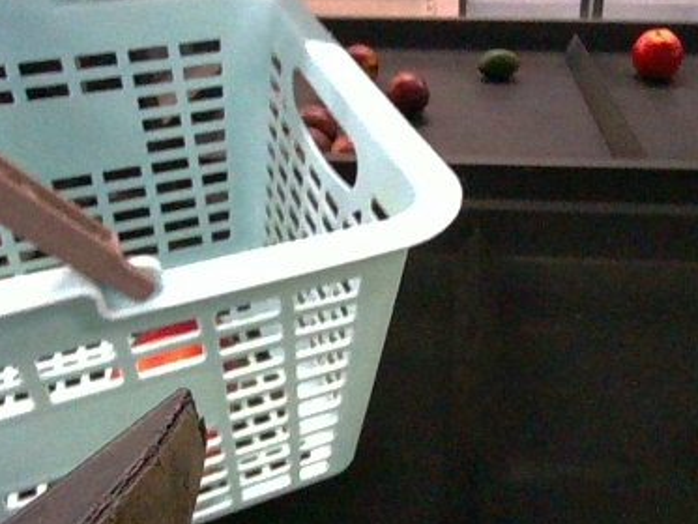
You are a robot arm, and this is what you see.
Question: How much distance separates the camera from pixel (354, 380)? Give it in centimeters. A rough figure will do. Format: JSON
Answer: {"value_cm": 36}

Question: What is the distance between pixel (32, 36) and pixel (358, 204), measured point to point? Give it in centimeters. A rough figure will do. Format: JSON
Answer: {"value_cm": 24}

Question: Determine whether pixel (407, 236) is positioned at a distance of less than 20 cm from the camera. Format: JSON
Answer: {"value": false}

